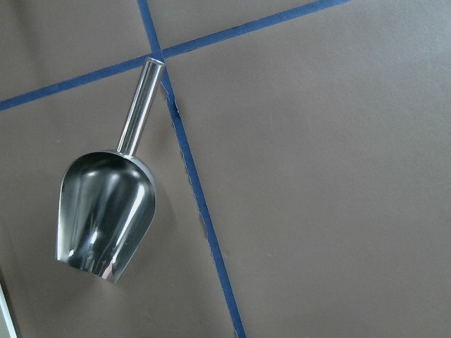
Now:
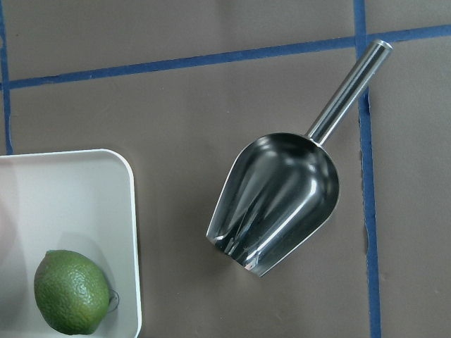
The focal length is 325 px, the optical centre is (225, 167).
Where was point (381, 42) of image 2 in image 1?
[152, 60]
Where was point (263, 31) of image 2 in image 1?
[72, 62]
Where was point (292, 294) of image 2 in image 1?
[155, 291]
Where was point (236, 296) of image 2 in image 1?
[106, 307]
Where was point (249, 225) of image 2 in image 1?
[94, 238]
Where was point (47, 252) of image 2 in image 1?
out of view
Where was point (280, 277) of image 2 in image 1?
[140, 278]
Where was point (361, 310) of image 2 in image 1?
[215, 288]
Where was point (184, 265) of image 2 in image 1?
[52, 291]
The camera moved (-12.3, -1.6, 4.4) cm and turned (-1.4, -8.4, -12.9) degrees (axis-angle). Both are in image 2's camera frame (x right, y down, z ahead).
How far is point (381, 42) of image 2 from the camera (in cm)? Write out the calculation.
In image 1: (152, 60)
Lens distortion: small
With the camera's turn undone = (152, 60) rotated by (1.4, 8.4, 12.9) degrees = (226, 45)
Shift in x = 226 − 381 = -155 px
Pixels from centre = 226 − 225 = 1 px
Depth = (focal length × move right − pixels from centre × move ahead) ÷ shift = (325 × (-12.3) − 1 × 4.4) ÷ (-155) = (-3997.5 − 4.4) ÷ (-155) = -4001.9 ÷ (-155) = 25.8 cm
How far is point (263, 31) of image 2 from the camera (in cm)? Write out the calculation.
In image 1: (72, 62)
Lens distortion: small
With the camera's turn undone = (72, 62) rotated by (1.4, 8.4, 12.9) degrees = (152, 34)
Shift in x = 152 − 263 = -111 px
Pixels from centre = 152 − 225 = -73 px
Depth = (focal length × move right − pixels from centre × move ahead) ÷ shift = (325 × (-12.3) − (-73) × 4.4) ÷ (-111) = (-3997.5 − (-321.2)) ÷ (-111) = -3676.3 ÷ (-111) = 33.1 cm
